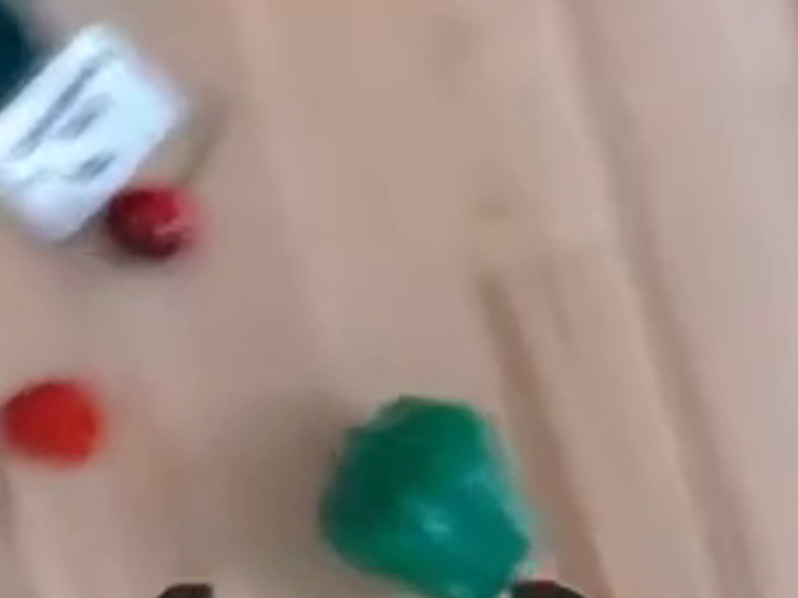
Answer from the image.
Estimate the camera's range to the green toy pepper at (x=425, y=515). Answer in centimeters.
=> 26.5 cm
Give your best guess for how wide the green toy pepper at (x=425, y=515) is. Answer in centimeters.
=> 5.1 cm
